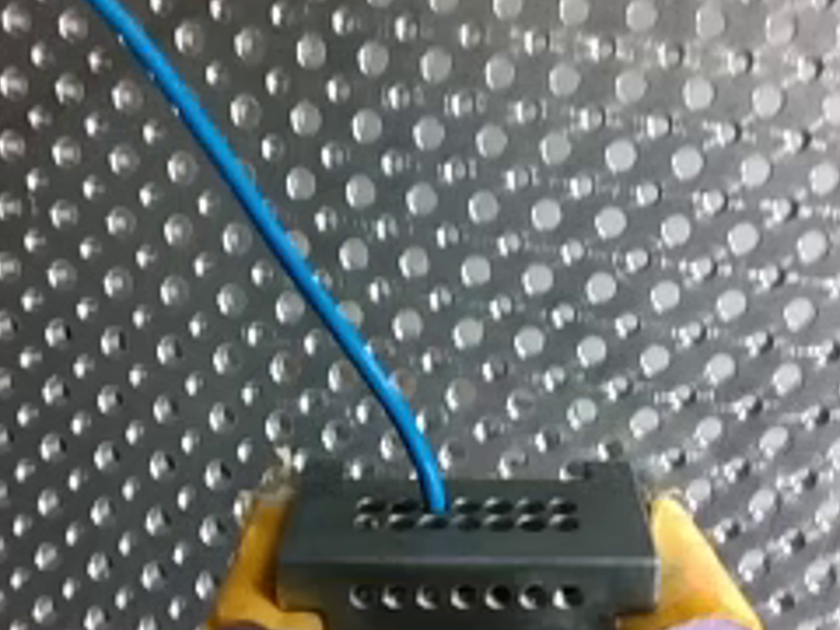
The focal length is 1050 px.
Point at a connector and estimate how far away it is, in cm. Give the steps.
Location: (467, 554)
Edges: (278, 553), (652, 553)
Span in the image = 652 − 278 = 374 px
Actual span ≈ 4.3 cm
Distance = focal length × actual span ÷ span in the image = 1050 × 4.3 ÷ 374 = 12.1 cm
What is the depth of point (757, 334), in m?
0.325
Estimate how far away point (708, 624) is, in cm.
12.0
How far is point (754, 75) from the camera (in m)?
0.311
